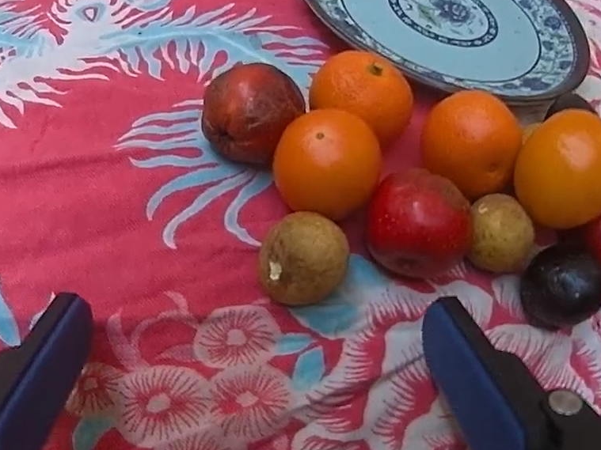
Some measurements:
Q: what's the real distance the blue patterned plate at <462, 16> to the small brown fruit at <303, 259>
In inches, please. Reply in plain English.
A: The distance of the blue patterned plate at <462, 16> from the small brown fruit at <303, 259> is about 6.4in.
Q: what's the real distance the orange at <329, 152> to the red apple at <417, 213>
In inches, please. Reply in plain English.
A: The distance of the orange at <329, 152> from the red apple at <417, 213> is about 1.1in.
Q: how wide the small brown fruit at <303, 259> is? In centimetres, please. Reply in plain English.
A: The breadth of the small brown fruit at <303, 259> is about 2.3cm.
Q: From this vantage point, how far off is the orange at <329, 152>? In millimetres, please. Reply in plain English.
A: The orange at <329, 152> is at a depth of 125mm.
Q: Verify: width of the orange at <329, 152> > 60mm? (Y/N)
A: N
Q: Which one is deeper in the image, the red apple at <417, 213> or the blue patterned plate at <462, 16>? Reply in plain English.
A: Of the pair the blue patterned plate at <462, 16> and the red apple at <417, 213>, the one farther out is the blue patterned plate.
